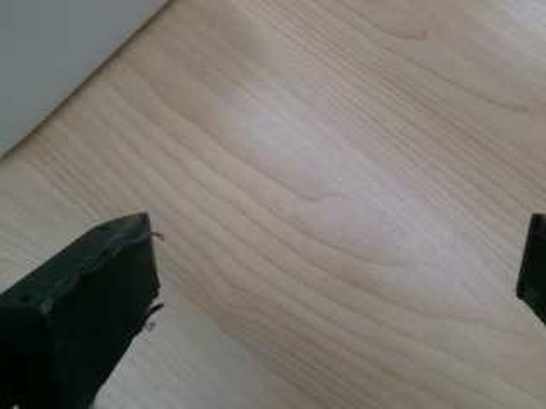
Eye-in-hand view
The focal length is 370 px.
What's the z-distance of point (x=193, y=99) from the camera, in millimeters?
about 189 millimeters
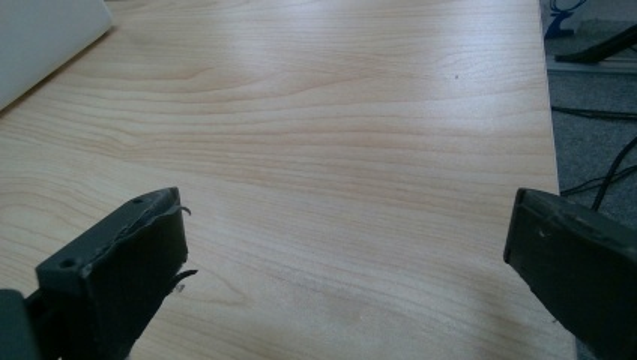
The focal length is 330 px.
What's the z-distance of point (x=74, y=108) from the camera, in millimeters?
about 218 millimeters
